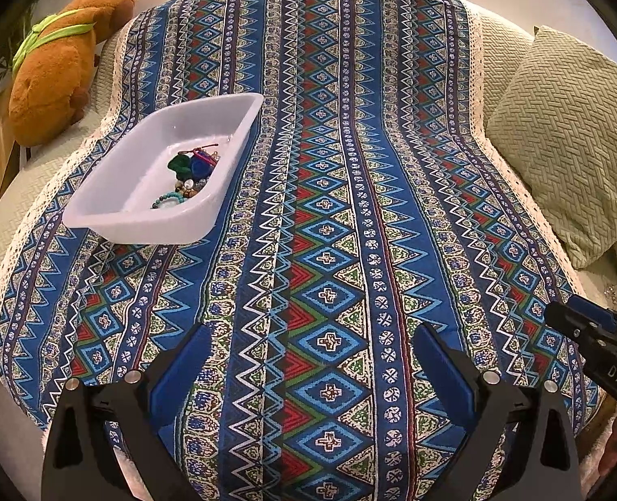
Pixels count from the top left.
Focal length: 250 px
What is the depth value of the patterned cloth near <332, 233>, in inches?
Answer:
~9.1 inches
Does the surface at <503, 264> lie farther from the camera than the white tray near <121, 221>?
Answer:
Yes
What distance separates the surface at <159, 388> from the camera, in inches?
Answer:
~2.3 inches
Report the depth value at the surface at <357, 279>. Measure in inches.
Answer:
~7.8 inches
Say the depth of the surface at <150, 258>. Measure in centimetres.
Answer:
~21.8 centimetres
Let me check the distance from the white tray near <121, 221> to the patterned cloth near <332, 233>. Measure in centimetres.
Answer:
~18.8 centimetres
